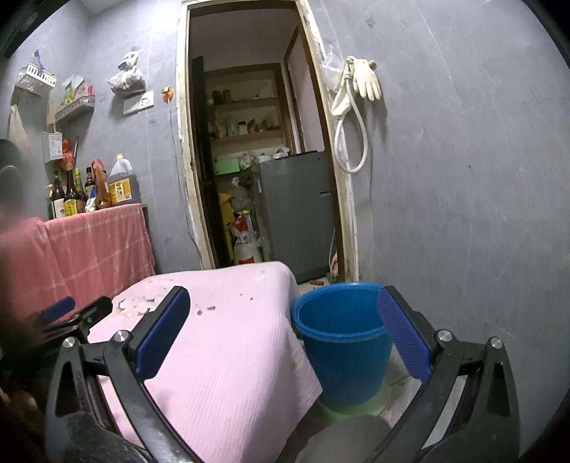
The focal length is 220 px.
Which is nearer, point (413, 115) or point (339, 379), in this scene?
point (339, 379)

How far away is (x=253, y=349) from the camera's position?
0.262 meters

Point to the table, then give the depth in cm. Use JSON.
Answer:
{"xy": [221, 373], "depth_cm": 21.8}

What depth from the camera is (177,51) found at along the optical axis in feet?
2.470

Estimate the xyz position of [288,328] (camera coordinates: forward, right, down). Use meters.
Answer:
(0.326, 0.013, 0.165)

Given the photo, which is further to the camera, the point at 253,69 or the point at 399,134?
the point at 253,69

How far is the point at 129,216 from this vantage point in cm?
67.6

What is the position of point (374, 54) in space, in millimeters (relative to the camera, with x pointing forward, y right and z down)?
(647, 394, -724)

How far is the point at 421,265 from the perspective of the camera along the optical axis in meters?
0.711

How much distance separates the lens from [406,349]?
0.230 feet

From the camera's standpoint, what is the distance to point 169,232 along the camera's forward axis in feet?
2.958

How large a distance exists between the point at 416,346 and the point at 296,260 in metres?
1.379

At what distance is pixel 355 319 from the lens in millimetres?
570

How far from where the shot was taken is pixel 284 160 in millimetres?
1305

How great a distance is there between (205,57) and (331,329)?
2433 mm

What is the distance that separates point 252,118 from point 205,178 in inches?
36.57

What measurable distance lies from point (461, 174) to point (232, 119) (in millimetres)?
2133

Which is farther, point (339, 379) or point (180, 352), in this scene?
point (339, 379)

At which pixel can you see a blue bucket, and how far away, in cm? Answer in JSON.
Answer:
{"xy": [341, 342], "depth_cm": 34.6}
